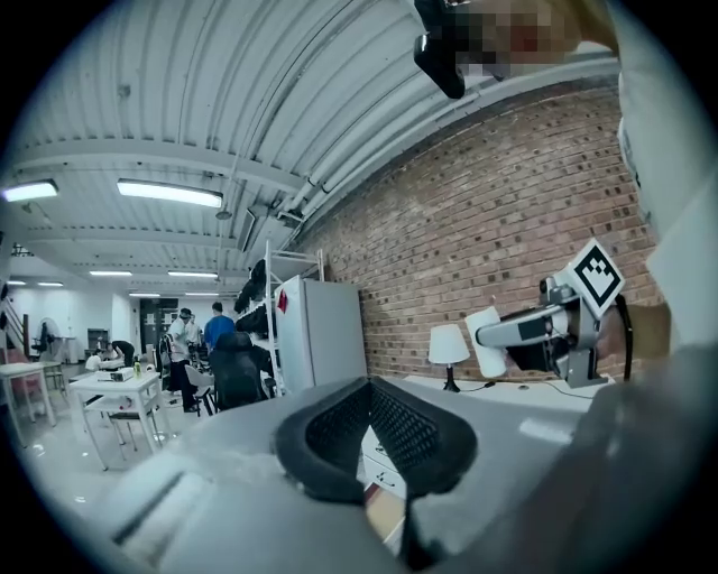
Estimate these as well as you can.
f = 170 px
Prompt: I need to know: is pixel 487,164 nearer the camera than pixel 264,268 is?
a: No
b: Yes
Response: b

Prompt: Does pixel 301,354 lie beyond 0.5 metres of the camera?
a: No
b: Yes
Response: b

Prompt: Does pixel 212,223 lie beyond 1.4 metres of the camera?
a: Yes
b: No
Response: a

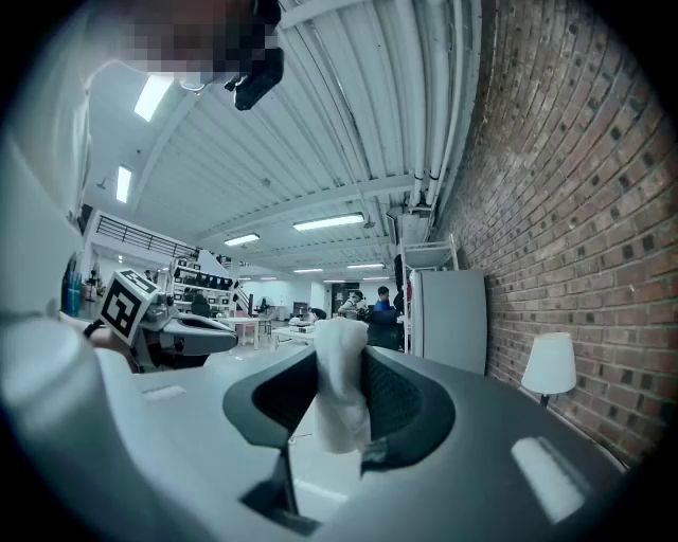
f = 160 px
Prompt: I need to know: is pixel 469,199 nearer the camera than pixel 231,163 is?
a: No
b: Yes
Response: b

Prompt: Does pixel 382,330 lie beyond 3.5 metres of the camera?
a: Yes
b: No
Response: b

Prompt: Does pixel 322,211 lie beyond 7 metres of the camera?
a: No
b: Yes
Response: a

